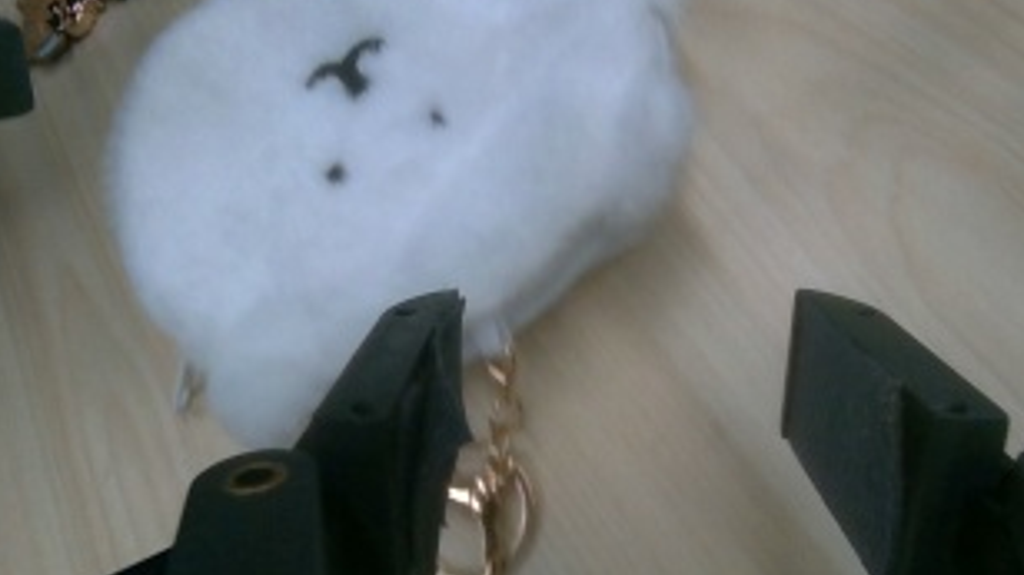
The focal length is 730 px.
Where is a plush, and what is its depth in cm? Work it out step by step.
Location: (390, 147)
Edges: (129, 268), (676, 19)
Size in the image = sqrt((676 - 129)**2 + (268 - 19)**2) = 601 px
True size ~ 13.5 cm
Distance = focal length * true size / size in the image = 730 * 13.5 / 601 = 16.4 cm
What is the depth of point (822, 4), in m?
0.176
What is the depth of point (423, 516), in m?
0.080
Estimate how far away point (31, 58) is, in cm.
23.9
